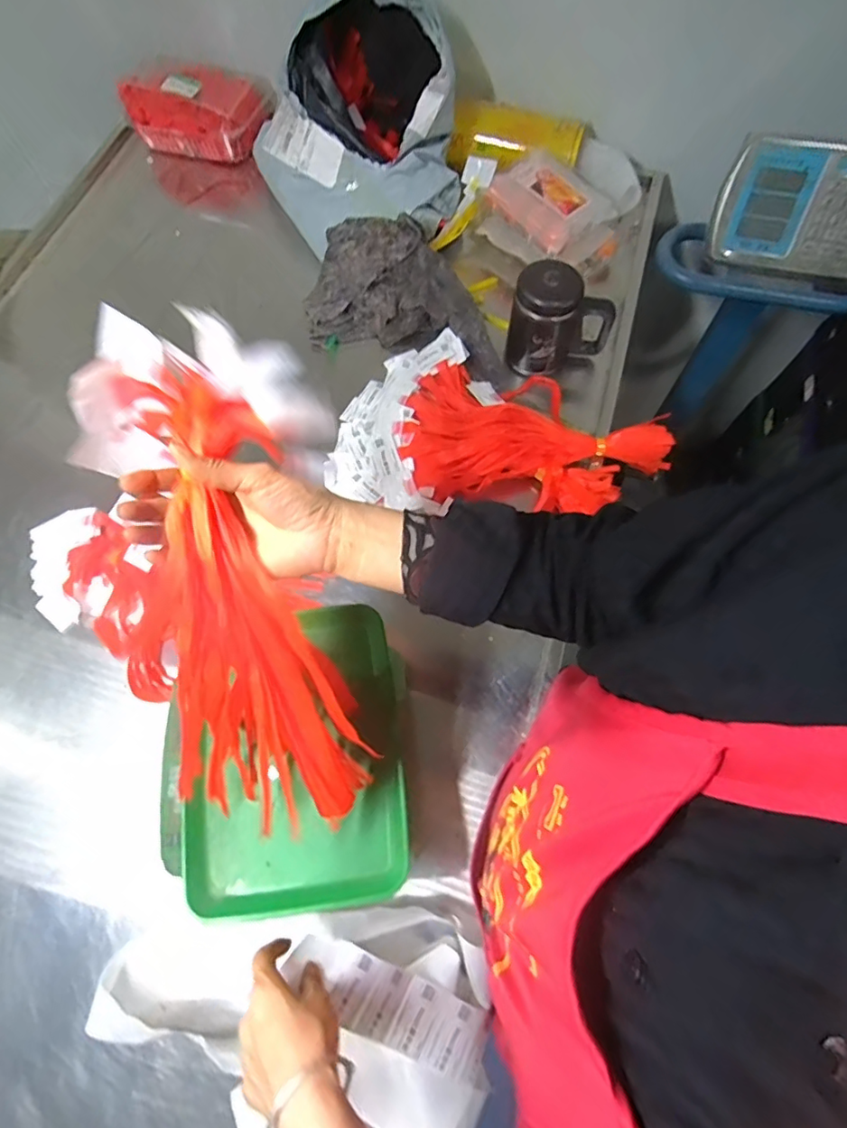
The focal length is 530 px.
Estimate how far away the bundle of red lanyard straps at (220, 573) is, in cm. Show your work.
Endpoints: (200, 311), (264, 834)
Physical size ≈ 41.7 cm
Size in pixels = √((264 − 200)² + (834 − 311)²) = 527 px
Depth = focal length × physical size ÷ size in pixels = 530 × 41.7 ÷ 527 = 41.9 cm
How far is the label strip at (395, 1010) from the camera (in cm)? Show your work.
Endpoints: (284, 960), (482, 1054)
Physical size ≈ 20.9 cm
Size in pixels = √((482 − 284)² + (1054 − 960)²) = 219 px
Depth = focal length × physical size ÷ size in pixels = 530 × 20.9 ÷ 219 = 50.6 cm
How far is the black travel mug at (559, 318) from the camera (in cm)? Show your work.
Endpoints: (553, 259), (553, 375)
Physical size ≈ 17.6 cm
Size in pixels = 375 − 259 = 116 px
Depth = focal length × physical size ÷ size in pixels = 530 × 17.6 ÷ 116 = 80.4 cm
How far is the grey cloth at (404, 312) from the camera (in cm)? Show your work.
Endpoints: (304, 306), (497, 352)
Physical size ≈ 32.4 cm
Size in pixels = √((497 − 304)² + (352 − 306)²) = 198 px
Depth = focal length × physical size ÷ size in pixels = 530 × 32.4 ÷ 198 = 86.7 cm
